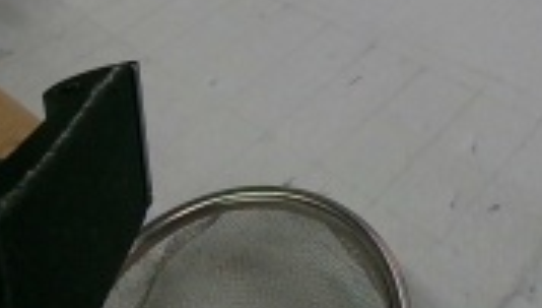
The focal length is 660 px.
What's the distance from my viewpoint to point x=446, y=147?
6.9 in.

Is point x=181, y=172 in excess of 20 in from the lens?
No.

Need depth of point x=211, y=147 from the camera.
7.5 in.

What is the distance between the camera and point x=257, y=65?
8.3 in.

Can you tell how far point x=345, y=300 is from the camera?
6.0 in.

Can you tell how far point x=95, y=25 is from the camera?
9.5 in.

